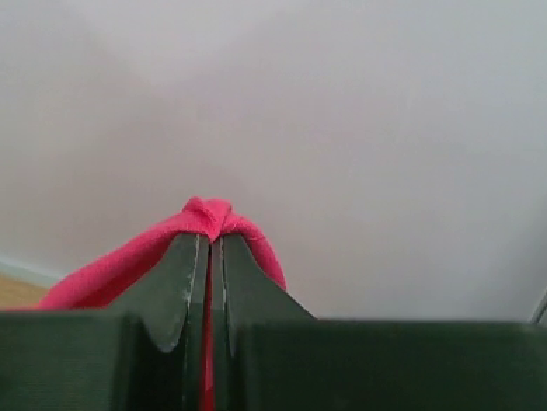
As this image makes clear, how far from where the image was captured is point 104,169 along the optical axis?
798 millimetres

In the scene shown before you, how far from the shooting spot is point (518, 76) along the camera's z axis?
60.6 cm

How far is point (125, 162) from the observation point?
2.569 ft

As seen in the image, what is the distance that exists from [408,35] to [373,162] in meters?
0.163

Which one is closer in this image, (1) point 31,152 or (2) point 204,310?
(2) point 204,310

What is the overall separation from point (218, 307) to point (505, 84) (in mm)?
606

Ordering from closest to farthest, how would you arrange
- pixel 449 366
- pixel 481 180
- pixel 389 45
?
pixel 449 366 → pixel 389 45 → pixel 481 180

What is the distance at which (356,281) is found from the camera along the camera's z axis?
810 millimetres

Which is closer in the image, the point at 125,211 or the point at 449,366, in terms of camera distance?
the point at 449,366

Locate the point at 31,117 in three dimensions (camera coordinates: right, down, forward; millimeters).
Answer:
(-358, -130, 775)

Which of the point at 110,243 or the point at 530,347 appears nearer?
the point at 530,347

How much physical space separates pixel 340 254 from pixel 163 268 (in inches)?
27.49

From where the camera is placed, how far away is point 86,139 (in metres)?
0.776

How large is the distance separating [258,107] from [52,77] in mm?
296

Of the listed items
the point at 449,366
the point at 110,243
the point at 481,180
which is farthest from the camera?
the point at 110,243

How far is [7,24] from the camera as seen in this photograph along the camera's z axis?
699 millimetres

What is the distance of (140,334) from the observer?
0.041m

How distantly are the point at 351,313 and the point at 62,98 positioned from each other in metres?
0.526

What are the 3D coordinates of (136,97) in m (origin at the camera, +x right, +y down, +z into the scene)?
(-0.184, -0.145, 0.719)

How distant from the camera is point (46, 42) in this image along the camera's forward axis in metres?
0.701

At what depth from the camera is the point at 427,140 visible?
669 millimetres

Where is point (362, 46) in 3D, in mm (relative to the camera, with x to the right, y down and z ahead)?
(100, -180, 621)

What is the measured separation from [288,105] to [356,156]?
0.107m
